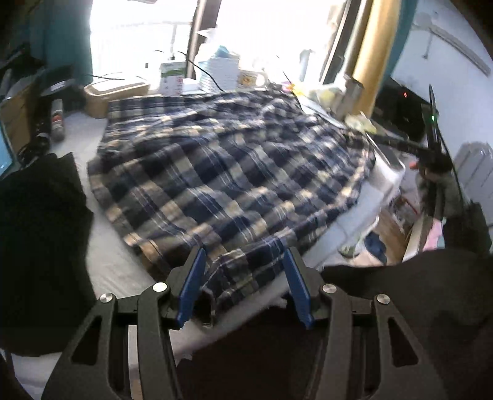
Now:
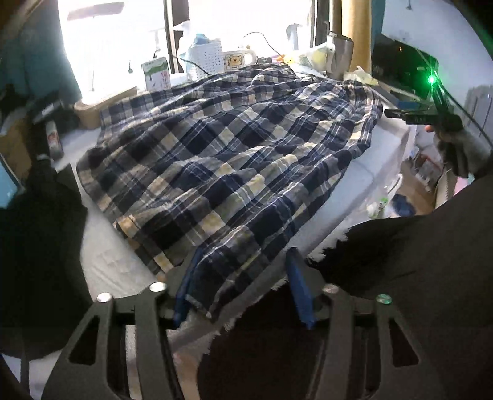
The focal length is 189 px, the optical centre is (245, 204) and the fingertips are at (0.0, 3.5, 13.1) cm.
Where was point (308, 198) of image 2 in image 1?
[296, 244]
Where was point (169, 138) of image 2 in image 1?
[184, 163]
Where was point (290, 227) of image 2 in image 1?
[279, 263]
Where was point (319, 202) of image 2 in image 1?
[305, 247]
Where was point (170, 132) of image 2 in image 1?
[185, 157]
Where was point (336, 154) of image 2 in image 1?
[327, 210]
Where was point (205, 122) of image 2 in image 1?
[220, 154]
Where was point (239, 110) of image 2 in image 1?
[250, 146]
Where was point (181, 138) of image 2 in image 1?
[196, 165]
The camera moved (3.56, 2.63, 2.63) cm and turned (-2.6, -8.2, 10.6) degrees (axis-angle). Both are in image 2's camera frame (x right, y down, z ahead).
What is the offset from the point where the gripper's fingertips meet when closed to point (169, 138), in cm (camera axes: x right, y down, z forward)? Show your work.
In image 1: (184, 163)
Lens distortion: too large to triangulate
Depth: about 18.0 cm
Right of the camera: about -8.0 cm
Down from the camera: about -6.9 cm
From the fingertips = (right, down, depth) - fingertips = (-8.0, -6.9, 18.0) - (0.0, 3.5, 13.1) = (-8.0, -10.4, 4.9) cm
If I closed now, would that point be between the fingertips? no
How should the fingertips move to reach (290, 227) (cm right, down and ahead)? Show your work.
In image 1: (279, 263)
Lens distortion: too large to triangulate
Depth: about 13.4 cm
Right of the camera = (x - centre x) * depth / focal length = (290 - 245) * 13.4 / 189 = 3.2 cm
Down from the camera = (y - centre y) * depth / focal length = (227 - 204) * 13.4 / 189 = 1.6 cm
From the fingertips = (right, down, depth) - fingertips = (3.2, 1.6, 13.4) - (0.0, 3.5, 13.1) = (3.2, -1.9, 0.3) cm
If I closed now, would that point be between the fingertips? maybe
